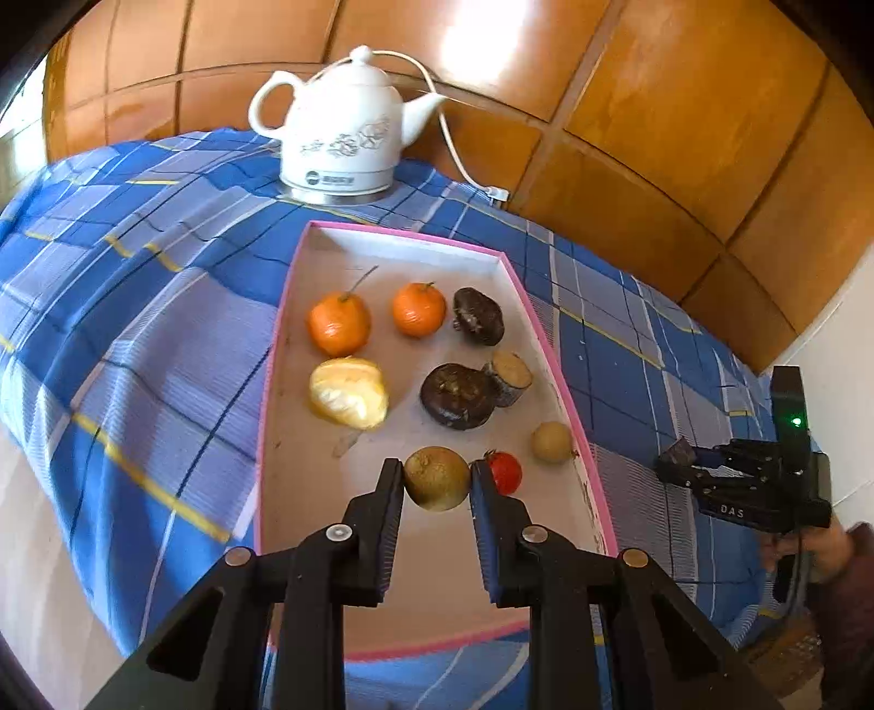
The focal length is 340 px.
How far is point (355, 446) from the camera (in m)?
0.184
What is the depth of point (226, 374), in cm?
18.5
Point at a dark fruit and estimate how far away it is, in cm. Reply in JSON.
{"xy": [479, 316], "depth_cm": 24.0}
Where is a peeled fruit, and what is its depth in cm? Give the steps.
Pixel: (348, 392)
Edge pixels: (349, 357), (349, 427)
Size in the image = 427 - 357 = 70 px
Actual size ≈ 4.0 cm
Depth = focal length · actual size / size in the image = 340 · 4.0 / 70 = 19.4 cm
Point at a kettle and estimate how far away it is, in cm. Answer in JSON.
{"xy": [342, 129], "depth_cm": 27.1}
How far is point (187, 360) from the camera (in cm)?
17.8
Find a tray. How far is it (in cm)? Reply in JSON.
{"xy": [534, 326], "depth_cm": 26.0}
